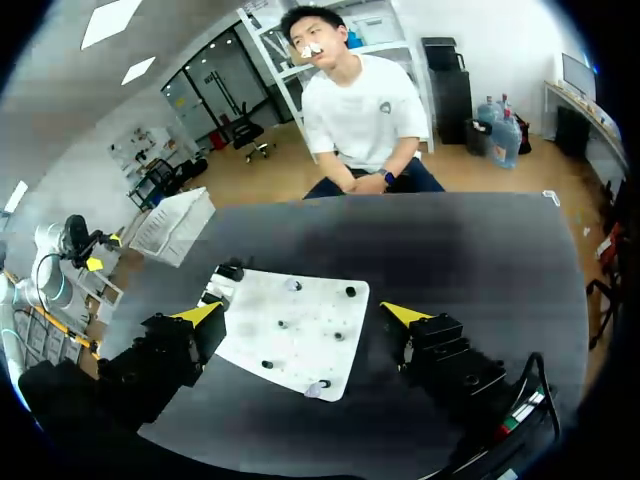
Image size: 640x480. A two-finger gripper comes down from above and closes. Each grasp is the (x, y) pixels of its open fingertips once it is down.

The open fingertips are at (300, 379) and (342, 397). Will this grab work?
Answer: Yes

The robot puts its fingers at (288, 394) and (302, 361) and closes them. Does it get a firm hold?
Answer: No

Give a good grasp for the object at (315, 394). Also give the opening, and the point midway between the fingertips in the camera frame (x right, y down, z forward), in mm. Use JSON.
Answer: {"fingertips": [[307, 381], [335, 394]], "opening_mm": 37, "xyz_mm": [14, 172, 189]}

